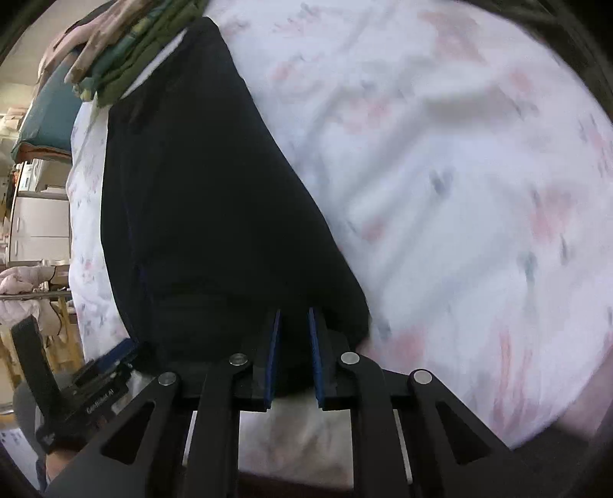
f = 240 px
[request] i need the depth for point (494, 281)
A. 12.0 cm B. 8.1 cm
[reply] B
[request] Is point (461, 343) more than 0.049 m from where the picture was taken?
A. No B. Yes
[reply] B
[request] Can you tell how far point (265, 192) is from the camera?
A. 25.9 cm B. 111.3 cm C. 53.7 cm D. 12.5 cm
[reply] D
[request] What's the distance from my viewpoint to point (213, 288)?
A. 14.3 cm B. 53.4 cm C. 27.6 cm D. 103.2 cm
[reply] A
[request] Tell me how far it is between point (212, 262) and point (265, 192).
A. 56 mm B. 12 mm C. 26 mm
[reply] A
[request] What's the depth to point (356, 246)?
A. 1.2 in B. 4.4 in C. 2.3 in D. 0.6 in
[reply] B
